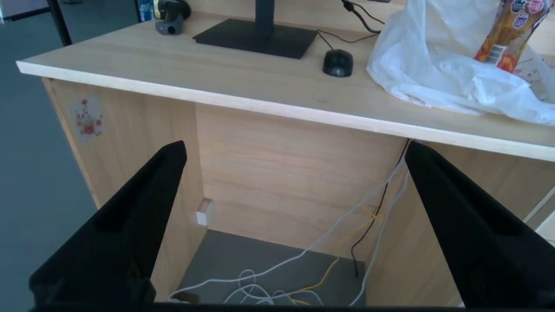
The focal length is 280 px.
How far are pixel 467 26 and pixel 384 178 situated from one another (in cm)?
55.5

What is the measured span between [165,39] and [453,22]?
0.568 metres

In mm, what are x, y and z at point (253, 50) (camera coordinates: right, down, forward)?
(-51, -221, 554)

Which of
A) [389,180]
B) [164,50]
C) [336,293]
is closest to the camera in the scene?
[164,50]

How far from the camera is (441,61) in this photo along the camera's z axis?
39.1 cm

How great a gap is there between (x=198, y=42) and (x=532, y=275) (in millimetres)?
614

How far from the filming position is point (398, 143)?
35.49 inches

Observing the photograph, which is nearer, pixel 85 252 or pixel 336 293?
pixel 85 252

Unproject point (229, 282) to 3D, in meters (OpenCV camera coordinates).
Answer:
(-0.210, 0.495, 1.186)

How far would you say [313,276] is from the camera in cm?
121.7

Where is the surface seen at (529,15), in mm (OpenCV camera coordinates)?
(377, -227, 434)

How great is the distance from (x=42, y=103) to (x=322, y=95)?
2340 mm

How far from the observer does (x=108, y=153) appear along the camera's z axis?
63.4cm

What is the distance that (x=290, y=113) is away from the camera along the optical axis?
0.385 metres

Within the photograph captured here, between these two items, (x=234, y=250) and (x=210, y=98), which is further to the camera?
(x=234, y=250)

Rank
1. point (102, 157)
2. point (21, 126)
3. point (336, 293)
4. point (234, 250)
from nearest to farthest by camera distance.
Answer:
point (102, 157), point (336, 293), point (234, 250), point (21, 126)

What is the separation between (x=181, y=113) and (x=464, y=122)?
0.760m

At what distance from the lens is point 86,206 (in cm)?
144.1

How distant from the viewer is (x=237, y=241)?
132.4 cm

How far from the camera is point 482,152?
57.0cm

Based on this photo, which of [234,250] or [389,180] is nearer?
[389,180]

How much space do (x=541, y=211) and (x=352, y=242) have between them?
2.749 feet

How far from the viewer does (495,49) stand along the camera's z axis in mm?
475
